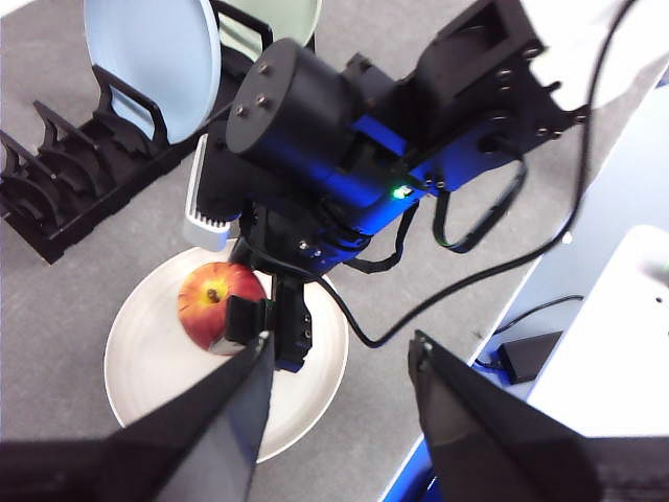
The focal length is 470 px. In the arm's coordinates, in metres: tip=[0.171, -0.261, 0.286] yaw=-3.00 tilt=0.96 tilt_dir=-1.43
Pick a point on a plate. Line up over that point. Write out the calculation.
Plate: pixel (146, 387)
Going straight down, the gripper lands at: (345, 496)
Offset right in the image ~ -0.163 m
Offset up in the image ~ 0.080 m
Image right, in the arm's axes = (cos(yaw), sin(yaw)) = (cos(-3.00), sin(-3.00)) = (-0.990, -0.141)
Image up, in the arm's axes = (-sin(yaw), cos(yaw)) = (0.141, -0.990)
Move = offset right * image right + offset up * image up = -0.163 * (-0.990, -0.141) + 0.080 * (0.141, -0.990) = (0.173, -0.056) m
New position = tip + move = (0.171, -0.261) + (0.173, -0.056) = (0.344, -0.317) m
Length of the move = sqrt(0.173**2 + (-0.056)**2) = 0.182 m
Lined up before moving (within 0.02 m)? 0.182 >= 0.02, so no
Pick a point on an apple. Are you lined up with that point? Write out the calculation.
Apple: pixel (209, 298)
Going straight down, the gripper lands at: (345, 496)
Offset right in the image ~ -0.101 m
Offset up in the image ~ 0.122 m
Image right, in the arm's axes = (cos(yaw), sin(yaw)) = (cos(-3.00), sin(-3.00)) = (-0.990, -0.141)
Image up, in the arm's axes = (-sin(yaw), cos(yaw)) = (0.141, -0.990)
Move = offset right * image right + offset up * image up = -0.101 * (-0.990, -0.141) + 0.122 * (0.141, -0.990) = (0.117, -0.107) m
New position = tip + move = (0.171, -0.261) + (0.117, -0.107) = (0.288, -0.368) m
Length of the move = sqrt(0.117**2 + (-0.107)**2) = 0.159 m
Lined up (within 0.02 m)? 0.159 >= 0.02, so no
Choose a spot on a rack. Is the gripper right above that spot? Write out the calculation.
Rack: pixel (63, 199)
Going straight down, the gripper lands at: (345, 496)
Offset right in the image ~ -0.276 m
Offset up in the image ~ 0.261 m
Image right, in the arm's axes = (cos(yaw), sin(yaw)) = (cos(-3.00), sin(-3.00)) = (-0.990, -0.141)
Image up, in the arm's axes = (-sin(yaw), cos(yaw)) = (0.141, -0.990)
Move = offset right * image right + offset up * image up = -0.276 * (-0.990, -0.141) + 0.261 * (0.141, -0.990) = (0.310, -0.219) m
New position = tip + move = (0.171, -0.261) + (0.310, -0.219) = (0.481, -0.480) m
Length of the move = sqrt(0.310**2 + (-0.219)**2) = 0.380 m
Lined up (within 0.02 m)? 0.380 >= 0.02, so no
